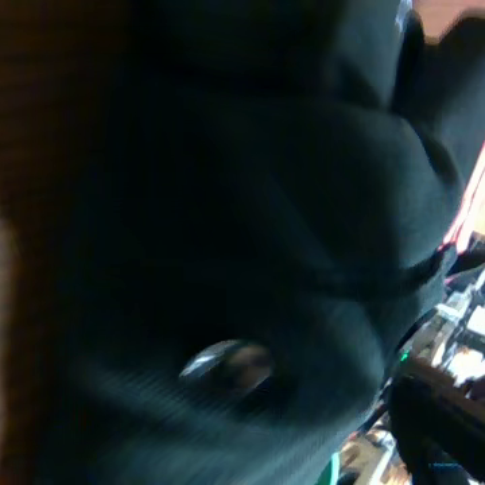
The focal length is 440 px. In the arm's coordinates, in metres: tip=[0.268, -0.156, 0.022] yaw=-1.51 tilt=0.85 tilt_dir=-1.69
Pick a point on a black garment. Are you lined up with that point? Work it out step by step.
Black garment: at (310, 125)
Going straight down, the gripper lands at: (171, 390)
Gap right in the image ≈ 0.042 m
Gap up in the image ≈ 0.050 m
Image right, in the arm's axes = (cos(yaw), sin(yaw)) = (cos(-1.51), sin(-1.51)) = (0.061, -0.998)
Image up, in the arm's axes = (-sin(yaw), cos(yaw)) = (0.998, 0.061)
Move = gap right × image right + gap up × image up = 0.042 × (0.061, -0.998) + 0.050 × (0.998, 0.061) = (0.052, -0.039) m
Target = tip + move = (0.268, -0.156) + (0.052, -0.039) = (0.320, -0.195) m
Length of the move = √(0.052² + (-0.039)²) = 0.065 m
Lined up (within 0.02 m)? 0.065 ≥ 0.02, so no
